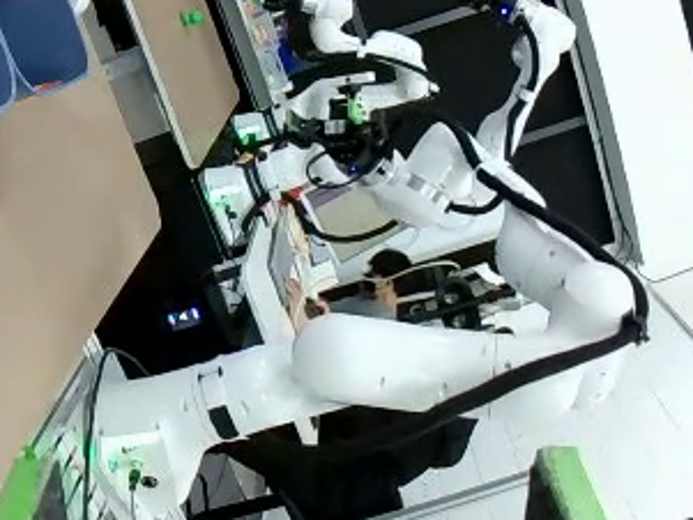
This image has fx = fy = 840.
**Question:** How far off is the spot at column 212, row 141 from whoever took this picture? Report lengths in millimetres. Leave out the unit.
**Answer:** 2301

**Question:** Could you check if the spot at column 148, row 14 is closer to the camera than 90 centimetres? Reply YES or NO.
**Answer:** NO.

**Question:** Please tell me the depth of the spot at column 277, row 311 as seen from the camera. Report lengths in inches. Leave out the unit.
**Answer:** 91

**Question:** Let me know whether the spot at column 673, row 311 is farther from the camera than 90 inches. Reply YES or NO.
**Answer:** YES.

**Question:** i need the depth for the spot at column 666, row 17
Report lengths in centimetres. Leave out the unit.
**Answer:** 405

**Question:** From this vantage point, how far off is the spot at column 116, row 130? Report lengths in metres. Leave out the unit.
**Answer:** 1.08

